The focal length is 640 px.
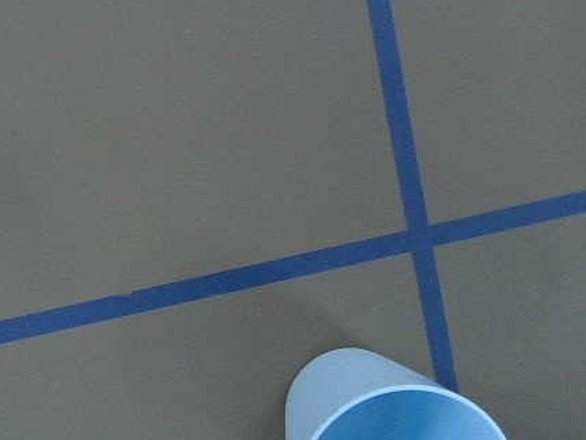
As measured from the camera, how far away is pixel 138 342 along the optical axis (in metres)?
0.282

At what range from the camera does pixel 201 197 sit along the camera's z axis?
28.0 cm

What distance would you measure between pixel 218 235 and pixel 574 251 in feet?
0.547

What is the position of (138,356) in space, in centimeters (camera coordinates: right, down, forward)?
(-6.9, 6.1, 28.2)

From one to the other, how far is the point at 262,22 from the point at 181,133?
0.194 ft

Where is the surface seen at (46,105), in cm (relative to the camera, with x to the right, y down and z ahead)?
(-10.5, -4.9, 26.5)

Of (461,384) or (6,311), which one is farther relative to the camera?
(461,384)

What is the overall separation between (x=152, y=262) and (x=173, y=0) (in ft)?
0.372

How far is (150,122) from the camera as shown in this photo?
27.3 cm

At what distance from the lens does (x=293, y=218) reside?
288mm

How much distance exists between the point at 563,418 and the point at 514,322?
0.055 metres

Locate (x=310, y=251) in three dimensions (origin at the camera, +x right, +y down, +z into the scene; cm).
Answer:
(0.8, 1.4, 29.0)

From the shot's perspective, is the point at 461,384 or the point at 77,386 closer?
the point at 77,386

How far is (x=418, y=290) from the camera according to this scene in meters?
0.300

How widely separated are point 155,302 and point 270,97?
0.342ft

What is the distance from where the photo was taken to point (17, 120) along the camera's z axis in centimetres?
26.4

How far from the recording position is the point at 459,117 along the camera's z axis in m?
0.295

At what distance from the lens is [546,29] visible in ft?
0.977

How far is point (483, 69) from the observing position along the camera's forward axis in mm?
295

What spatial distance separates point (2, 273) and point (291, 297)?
0.420 ft
